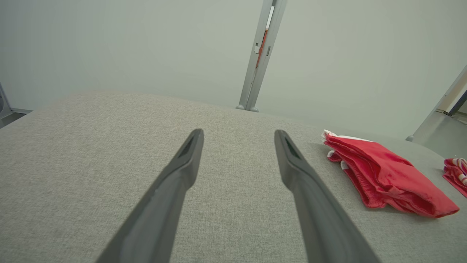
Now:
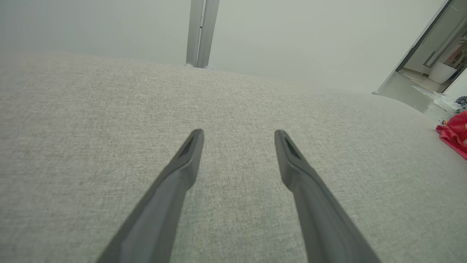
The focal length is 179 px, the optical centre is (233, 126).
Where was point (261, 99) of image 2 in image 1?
[294, 135]
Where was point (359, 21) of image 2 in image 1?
[386, 75]
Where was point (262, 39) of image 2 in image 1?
[298, 89]
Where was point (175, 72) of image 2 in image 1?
[243, 115]
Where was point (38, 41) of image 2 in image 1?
[146, 85]
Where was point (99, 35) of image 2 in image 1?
[185, 84]
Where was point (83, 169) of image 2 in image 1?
[217, 156]
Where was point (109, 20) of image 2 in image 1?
[193, 75]
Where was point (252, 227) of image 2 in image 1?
[286, 188]
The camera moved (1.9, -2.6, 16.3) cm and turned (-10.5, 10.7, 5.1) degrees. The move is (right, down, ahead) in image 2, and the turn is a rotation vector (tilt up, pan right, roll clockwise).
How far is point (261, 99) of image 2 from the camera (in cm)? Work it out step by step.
Match in image 1: (294, 135)
Lens distortion: small
With the camera's turn undone = (294, 135) rotated by (10.5, -10.7, -5.1) degrees = (258, 98)
Shift in x = 258 - 261 = -3 px, too small to triangulate
Estimated depth ≈ 23.5 cm
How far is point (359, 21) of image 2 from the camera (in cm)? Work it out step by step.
Match in image 1: (386, 75)
Lens distortion: too large to triangulate
Estimated depth ≈ 65.2 cm
